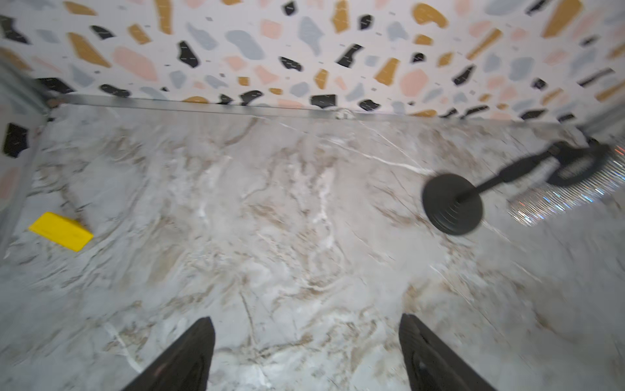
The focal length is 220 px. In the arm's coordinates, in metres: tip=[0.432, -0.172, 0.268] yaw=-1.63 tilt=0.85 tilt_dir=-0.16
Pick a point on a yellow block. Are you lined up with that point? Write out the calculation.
Yellow block: at (55, 227)
Spot straight below the gripper: (286, 309)
Offset right in the picture ≈ -0.321 m
Offset up in the picture ≈ 0.102 m
Picture right, in the arm's axes = (cos(yaw), sin(yaw)) = (cos(-1.63), sin(-1.63)) = (-0.059, -0.998)
Picture up, in the arm's axes = (-sin(yaw), cos(yaw)) = (0.998, -0.059)
Move = offset right × picture right + offset up × picture up = -0.321 × (-0.059, -0.998) + 0.102 × (0.998, -0.059) = (0.121, 0.314) m
New position = tip + move = (0.432, -0.172) + (0.121, 0.314) = (0.553, 0.142) m
Length of the move = √(0.121² + 0.314²) = 0.337 m
Lined up (within 0.02 m)? 0.337 ≥ 0.02, so no
